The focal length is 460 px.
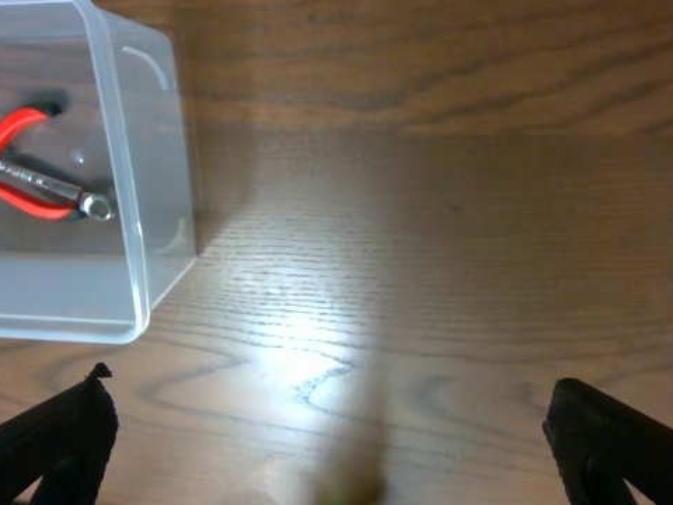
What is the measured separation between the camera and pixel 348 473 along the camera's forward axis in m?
0.40

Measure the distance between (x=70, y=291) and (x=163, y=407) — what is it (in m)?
0.14

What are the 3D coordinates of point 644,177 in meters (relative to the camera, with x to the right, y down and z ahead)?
(0.189, -0.046, 0.281)

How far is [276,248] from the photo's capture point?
13.08 inches

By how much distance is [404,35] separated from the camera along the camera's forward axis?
0.894ft

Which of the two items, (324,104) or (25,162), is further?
(25,162)

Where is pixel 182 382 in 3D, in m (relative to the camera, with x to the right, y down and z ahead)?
(-0.132, 0.111, 0.387)

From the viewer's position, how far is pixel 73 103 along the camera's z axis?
312 millimetres

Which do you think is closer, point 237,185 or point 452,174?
point 452,174

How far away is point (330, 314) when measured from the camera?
344 mm

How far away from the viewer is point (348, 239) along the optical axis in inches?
12.68

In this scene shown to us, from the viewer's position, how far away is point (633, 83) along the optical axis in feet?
0.87

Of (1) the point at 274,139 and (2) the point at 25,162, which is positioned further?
(2) the point at 25,162

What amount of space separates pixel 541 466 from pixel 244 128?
0.34 meters

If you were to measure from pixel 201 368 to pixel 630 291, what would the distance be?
1.070 ft

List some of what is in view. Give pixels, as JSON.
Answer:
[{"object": "container", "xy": [149, 211]}]

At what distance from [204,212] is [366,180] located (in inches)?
4.76

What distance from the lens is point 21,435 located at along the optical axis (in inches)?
2.73
